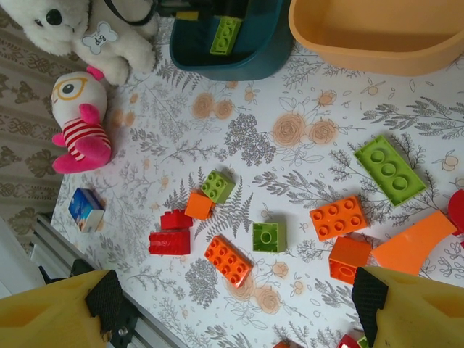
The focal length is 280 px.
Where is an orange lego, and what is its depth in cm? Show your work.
Location: (225, 257)
Edges: (211, 242), (246, 277)
Apparent span = sqrt((246 - 211)**2 + (277 - 242)**2) = 49 px
Real span ~ 6.2 cm
Distance = focal length * real span / apparent span = 280 * 6.2 / 49 = 35.4 cm
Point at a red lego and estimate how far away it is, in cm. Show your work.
Location: (172, 220)
Edges: (160, 220), (191, 218)
Apparent span = sqrt((191 - 160)**2 + (220 - 218)**2) = 31 px
Real span ~ 4.3 cm
Distance = focal length * real span / apparent span = 280 * 4.3 / 31 = 38.8 cm
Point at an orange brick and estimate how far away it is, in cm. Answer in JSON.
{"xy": [349, 255], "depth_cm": 25.8}
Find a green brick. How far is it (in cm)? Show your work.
Location: (395, 177)
Edges: (369, 143), (411, 197)
Apparent span = sqrt((411 - 369)**2 + (197 - 143)**2) = 68 px
Real span ~ 6.3 cm
Distance = focal length * real span / apparent span = 280 * 6.3 / 68 = 25.9 cm
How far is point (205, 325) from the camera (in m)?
0.364
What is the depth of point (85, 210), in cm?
51.0
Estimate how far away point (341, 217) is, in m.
0.273
